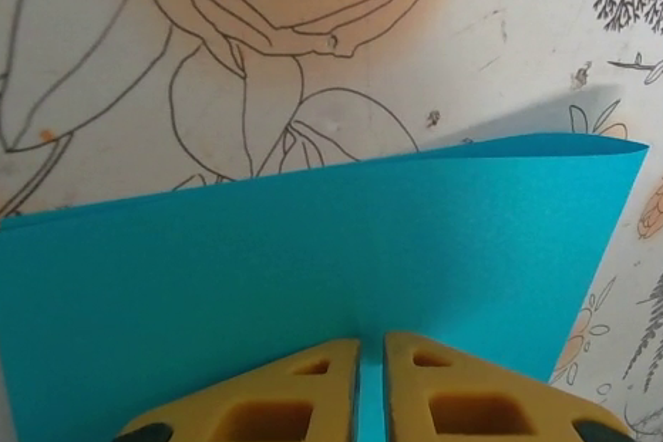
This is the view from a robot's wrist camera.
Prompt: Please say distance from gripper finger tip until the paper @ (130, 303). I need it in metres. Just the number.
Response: 0.044

